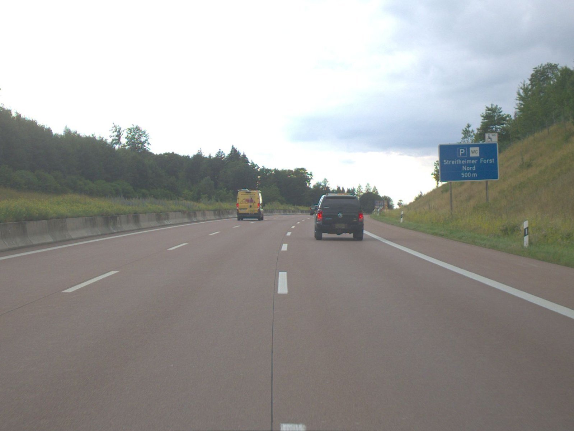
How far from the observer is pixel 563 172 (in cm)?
7367

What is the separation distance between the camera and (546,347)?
1294 cm

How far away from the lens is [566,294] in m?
20.2

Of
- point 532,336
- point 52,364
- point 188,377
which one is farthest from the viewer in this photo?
point 532,336

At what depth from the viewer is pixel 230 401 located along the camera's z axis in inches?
364

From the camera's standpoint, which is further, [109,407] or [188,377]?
[188,377]

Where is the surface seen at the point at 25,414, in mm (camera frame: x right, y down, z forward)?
(-1837, 1388, 8614)

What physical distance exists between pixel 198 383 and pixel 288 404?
1.29 m

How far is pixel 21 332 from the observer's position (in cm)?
1372

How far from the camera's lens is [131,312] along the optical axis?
53.2 feet

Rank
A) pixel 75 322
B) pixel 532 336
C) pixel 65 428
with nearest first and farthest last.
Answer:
pixel 65 428 → pixel 532 336 → pixel 75 322

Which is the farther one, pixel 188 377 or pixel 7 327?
pixel 7 327

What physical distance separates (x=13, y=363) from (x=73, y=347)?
1.23 meters

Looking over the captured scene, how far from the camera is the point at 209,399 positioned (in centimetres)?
925

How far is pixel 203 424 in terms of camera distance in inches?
329

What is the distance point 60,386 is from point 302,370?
7.37 feet

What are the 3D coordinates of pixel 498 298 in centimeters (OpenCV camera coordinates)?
(330, 129, 1924)

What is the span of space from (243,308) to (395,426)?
8.75 metres

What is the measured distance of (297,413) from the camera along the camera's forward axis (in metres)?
8.68

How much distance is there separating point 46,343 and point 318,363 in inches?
122

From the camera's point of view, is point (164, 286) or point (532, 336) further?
point (164, 286)

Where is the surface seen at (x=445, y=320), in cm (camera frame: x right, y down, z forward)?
(201, 133, 1570)

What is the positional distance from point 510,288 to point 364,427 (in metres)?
13.5
